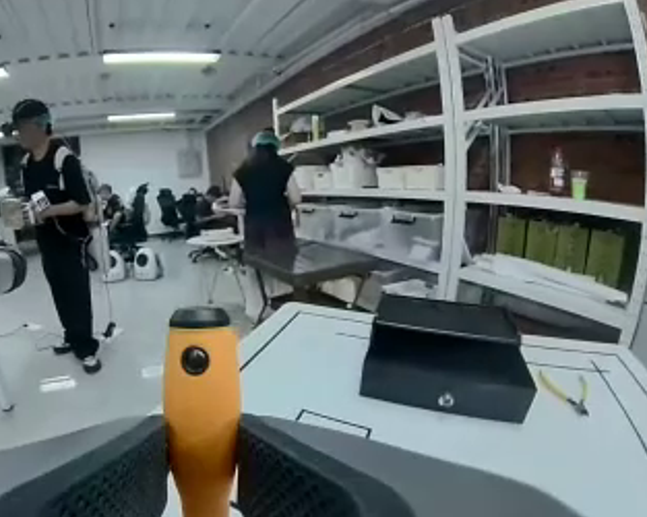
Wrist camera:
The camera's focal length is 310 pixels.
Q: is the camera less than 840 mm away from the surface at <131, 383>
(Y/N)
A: N.
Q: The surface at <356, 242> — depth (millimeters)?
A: It's about 2543 mm away.
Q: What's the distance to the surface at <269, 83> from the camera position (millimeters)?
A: Approximately 4313 mm.
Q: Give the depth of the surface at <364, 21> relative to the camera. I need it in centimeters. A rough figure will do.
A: Depth: 270 cm.
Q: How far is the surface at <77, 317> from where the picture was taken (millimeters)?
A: About 1507 mm.
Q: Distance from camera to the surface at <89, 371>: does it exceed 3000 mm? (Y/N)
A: N.
